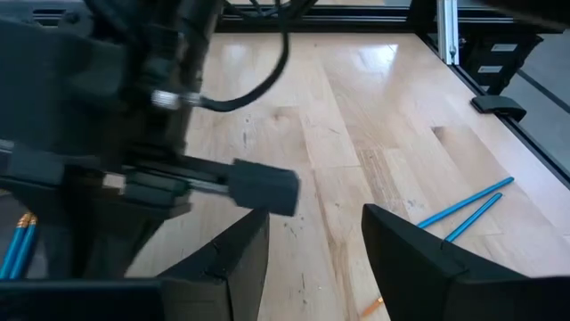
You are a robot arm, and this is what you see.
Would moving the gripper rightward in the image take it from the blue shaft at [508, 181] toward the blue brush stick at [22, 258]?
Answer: No
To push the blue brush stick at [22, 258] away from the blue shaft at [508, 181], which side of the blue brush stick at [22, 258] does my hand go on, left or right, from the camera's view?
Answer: Right
